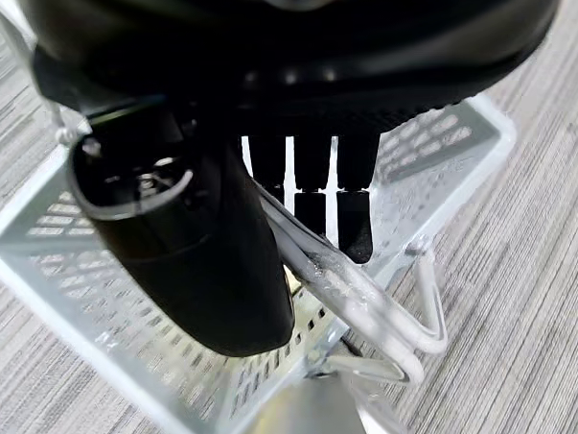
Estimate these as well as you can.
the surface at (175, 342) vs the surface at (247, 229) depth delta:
22.7 cm.
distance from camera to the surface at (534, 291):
54.9 cm.
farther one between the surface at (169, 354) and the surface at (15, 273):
The surface at (169, 354).
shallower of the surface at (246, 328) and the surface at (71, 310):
The surface at (246, 328).
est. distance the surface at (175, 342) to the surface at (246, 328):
26.2 cm.
